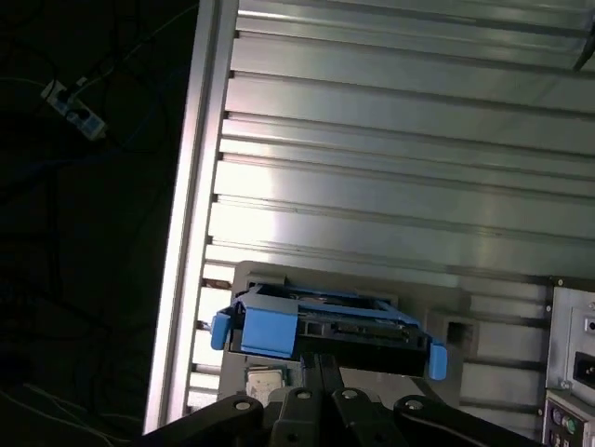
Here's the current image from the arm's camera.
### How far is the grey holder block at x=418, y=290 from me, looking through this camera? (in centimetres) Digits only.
33.8

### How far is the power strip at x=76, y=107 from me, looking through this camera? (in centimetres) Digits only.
115.1

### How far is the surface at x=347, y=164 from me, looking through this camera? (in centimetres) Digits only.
34.6

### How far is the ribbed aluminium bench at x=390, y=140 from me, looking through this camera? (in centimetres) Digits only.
34.7

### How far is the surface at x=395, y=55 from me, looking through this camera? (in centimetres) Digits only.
34.9

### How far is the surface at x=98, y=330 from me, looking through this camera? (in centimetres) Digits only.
114.9

